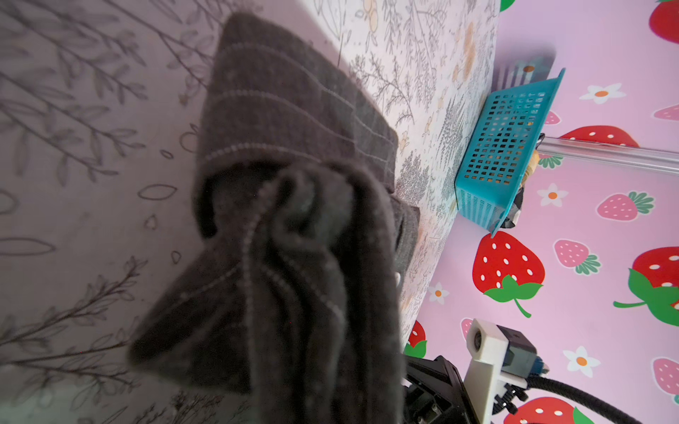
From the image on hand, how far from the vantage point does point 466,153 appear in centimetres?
48.3

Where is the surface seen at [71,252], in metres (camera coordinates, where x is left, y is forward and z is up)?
(0.071, 0.065, -0.007)

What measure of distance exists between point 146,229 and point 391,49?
0.549 ft

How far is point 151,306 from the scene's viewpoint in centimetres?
8.6

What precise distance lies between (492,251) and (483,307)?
15.4 cm

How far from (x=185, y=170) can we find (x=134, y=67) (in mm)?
28

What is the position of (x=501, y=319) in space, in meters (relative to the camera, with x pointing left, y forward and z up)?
(-0.479, 0.661, -0.253)

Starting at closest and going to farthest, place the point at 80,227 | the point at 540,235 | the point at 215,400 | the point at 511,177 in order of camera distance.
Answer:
the point at 80,227
the point at 215,400
the point at 511,177
the point at 540,235

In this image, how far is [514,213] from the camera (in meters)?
0.586

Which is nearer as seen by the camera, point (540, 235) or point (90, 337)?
point (90, 337)

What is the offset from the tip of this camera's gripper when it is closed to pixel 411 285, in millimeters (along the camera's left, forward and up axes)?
(-165, 384, -68)

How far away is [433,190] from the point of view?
37.2cm

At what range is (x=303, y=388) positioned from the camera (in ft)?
0.215

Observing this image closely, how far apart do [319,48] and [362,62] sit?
0.038 metres

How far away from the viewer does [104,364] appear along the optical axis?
8.0 centimetres

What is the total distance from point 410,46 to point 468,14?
0.463 feet

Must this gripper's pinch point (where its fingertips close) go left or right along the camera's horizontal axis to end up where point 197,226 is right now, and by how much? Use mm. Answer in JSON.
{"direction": "left", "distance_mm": 49}

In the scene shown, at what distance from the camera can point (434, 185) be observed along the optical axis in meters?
0.366

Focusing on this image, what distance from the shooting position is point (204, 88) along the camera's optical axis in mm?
77

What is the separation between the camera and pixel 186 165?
80mm

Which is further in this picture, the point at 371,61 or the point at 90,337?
the point at 371,61

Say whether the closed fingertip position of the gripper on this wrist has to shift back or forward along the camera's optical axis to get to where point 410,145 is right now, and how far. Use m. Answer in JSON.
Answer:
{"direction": "forward", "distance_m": 0.140}

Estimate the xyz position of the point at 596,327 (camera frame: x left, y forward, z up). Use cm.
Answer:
(-63.8, 56.6, -23.4)

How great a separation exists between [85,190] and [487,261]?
0.832 m

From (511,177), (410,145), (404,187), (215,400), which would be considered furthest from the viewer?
(511,177)

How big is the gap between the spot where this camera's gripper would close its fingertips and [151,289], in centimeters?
7.0

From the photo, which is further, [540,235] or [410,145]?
[540,235]
